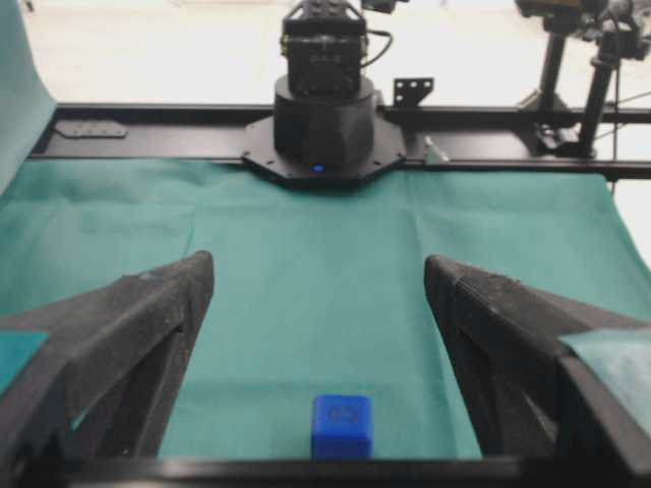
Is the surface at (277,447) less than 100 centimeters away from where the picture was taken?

yep

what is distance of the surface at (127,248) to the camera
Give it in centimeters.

The distance between the lens and the surface at (127,248) is 63.6 centimeters.

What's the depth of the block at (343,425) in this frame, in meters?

The depth of the block at (343,425) is 0.401 meters.

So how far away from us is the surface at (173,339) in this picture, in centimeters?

From where the picture was taken, the surface at (173,339) is about 14.0 centimeters away.

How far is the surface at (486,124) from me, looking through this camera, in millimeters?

In this image, the depth of the surface at (486,124) is roughly 889 millimeters.

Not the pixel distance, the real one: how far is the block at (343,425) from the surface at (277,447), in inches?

The actual distance between the block at (343,425) and the surface at (277,447) is close to 2.5 inches.

